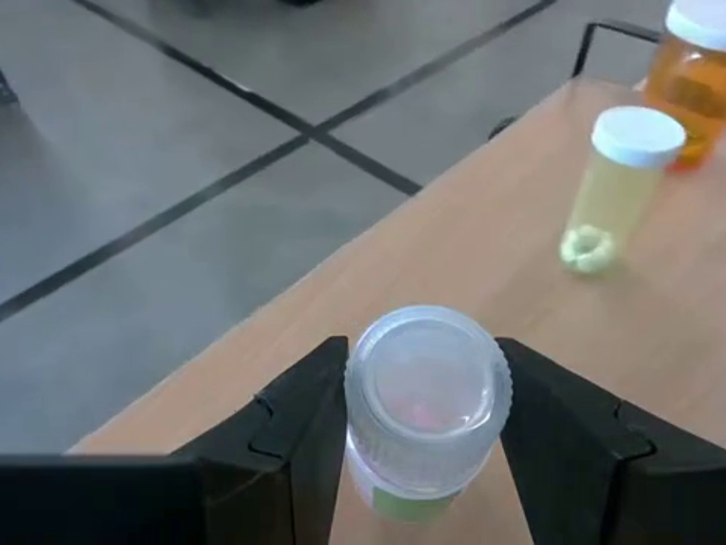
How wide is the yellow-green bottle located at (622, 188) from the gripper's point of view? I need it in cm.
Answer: 2.5 cm
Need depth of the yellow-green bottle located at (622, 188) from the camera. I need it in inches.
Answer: 6.5 in
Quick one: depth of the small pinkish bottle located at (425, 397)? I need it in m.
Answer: 0.093 m
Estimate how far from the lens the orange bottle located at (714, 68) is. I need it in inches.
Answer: 7.8 in
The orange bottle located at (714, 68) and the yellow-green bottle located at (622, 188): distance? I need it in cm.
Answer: 8.3 cm
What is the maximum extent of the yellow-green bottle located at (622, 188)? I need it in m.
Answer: 0.061 m
